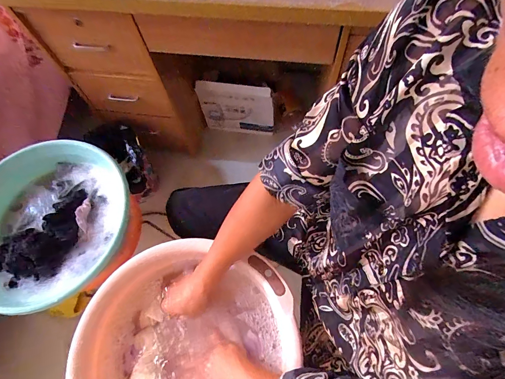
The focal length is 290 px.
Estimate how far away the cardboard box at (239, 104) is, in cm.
120.7
